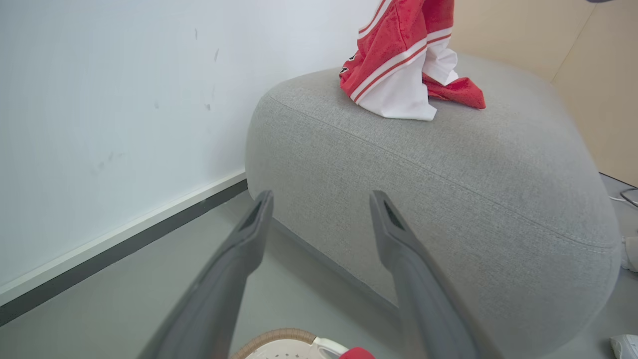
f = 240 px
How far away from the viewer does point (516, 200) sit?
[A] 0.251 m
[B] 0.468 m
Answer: A
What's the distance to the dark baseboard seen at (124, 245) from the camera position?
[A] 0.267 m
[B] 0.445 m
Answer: B
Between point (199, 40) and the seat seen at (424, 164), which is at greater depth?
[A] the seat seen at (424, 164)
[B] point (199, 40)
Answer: B
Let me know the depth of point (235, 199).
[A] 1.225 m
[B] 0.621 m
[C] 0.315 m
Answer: B
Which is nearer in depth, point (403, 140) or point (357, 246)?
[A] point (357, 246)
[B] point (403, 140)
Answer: B
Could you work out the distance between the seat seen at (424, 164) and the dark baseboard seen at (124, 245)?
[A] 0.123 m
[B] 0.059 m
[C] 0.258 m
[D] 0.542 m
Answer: D
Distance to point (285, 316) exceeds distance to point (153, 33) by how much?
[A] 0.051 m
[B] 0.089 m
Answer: B
